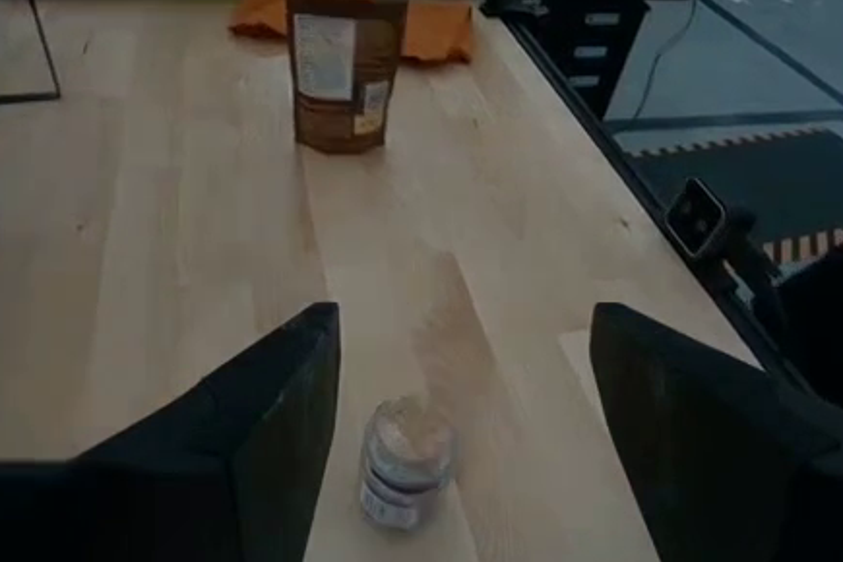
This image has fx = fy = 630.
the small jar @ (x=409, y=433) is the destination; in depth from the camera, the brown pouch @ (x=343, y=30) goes closer
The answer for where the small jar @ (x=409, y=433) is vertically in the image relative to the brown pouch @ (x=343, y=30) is down.
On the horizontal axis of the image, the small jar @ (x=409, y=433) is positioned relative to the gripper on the left.
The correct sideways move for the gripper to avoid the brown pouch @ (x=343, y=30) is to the right.
